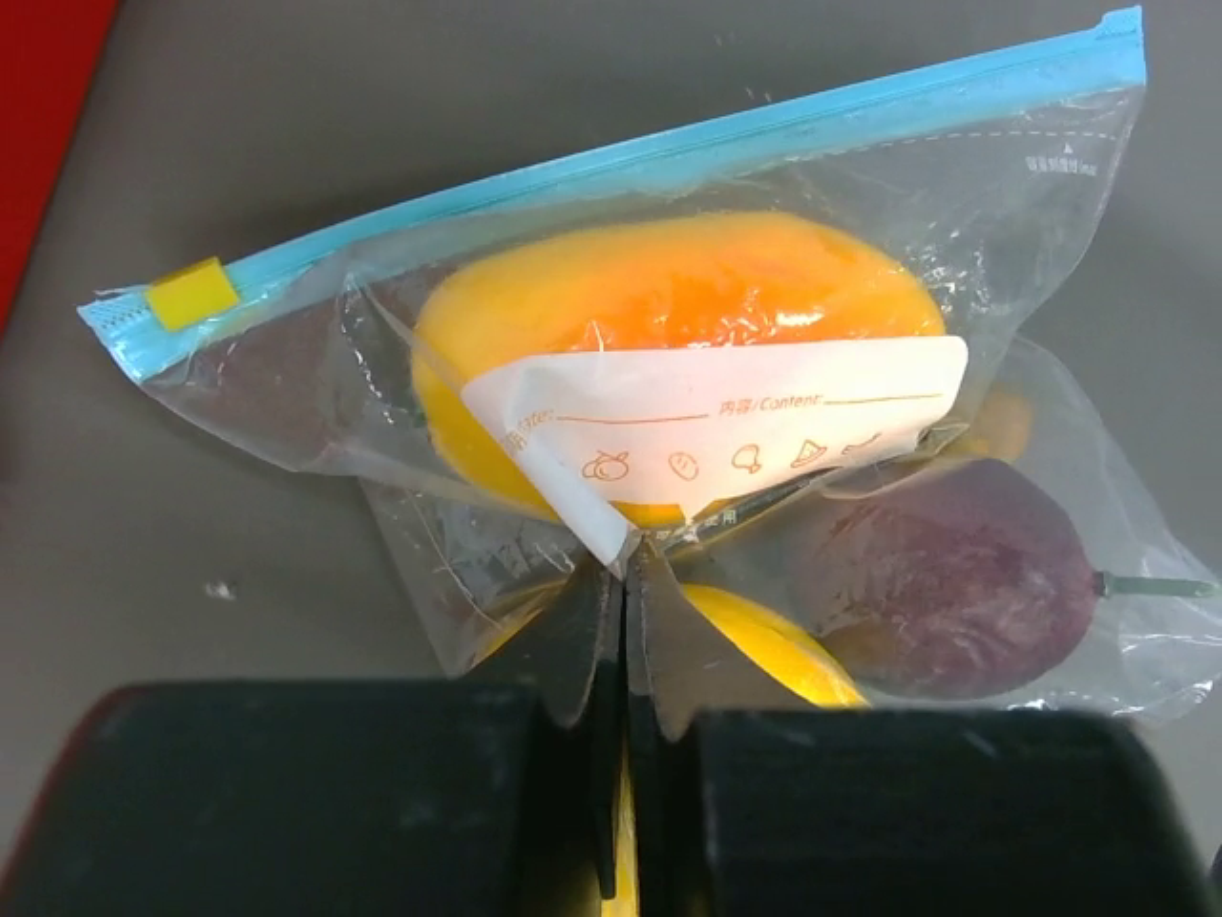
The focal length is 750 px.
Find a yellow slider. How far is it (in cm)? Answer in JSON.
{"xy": [193, 293], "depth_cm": 14.6}
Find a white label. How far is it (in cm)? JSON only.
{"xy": [726, 430], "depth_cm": 13.6}
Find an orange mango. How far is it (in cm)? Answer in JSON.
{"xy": [669, 306], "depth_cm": 13.1}
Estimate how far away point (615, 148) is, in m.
0.174
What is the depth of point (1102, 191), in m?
0.207
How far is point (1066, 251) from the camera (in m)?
0.207
